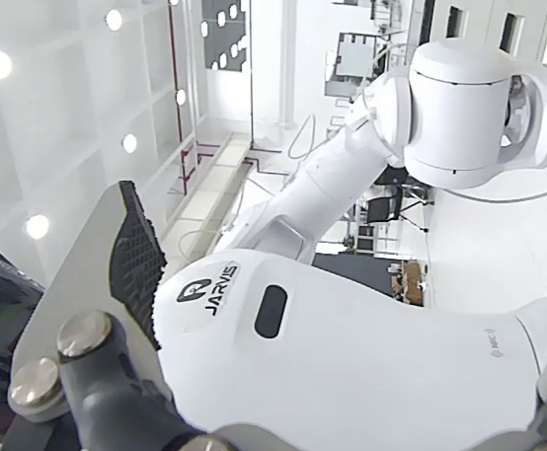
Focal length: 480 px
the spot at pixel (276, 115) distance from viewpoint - 275 in
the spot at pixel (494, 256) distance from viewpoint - 127 in
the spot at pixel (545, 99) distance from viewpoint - 11 in
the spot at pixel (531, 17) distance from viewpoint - 37 in
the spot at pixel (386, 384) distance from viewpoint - 17 in
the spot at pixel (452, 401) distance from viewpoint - 17 in
